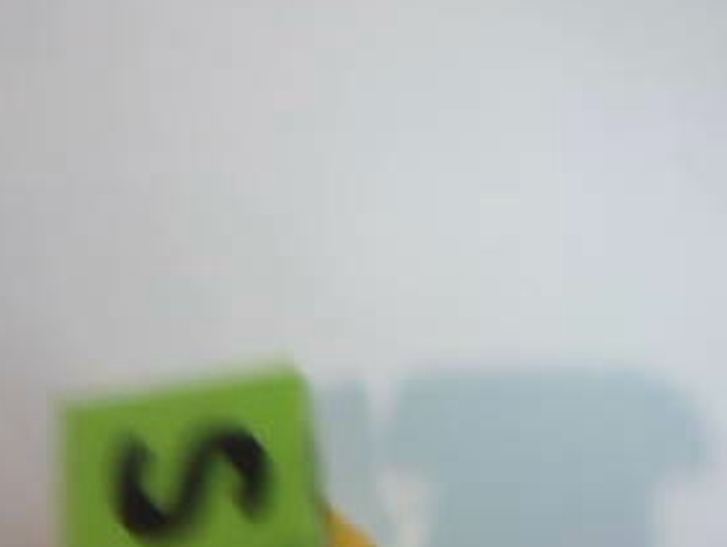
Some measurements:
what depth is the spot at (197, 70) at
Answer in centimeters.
38.9

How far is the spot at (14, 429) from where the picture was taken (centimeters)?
35.0

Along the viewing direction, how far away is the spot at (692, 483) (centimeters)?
33.2

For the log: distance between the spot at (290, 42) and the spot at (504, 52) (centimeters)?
7.2

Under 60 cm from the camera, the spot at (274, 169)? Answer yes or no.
Yes.

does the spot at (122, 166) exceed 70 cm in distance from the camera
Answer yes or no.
No.

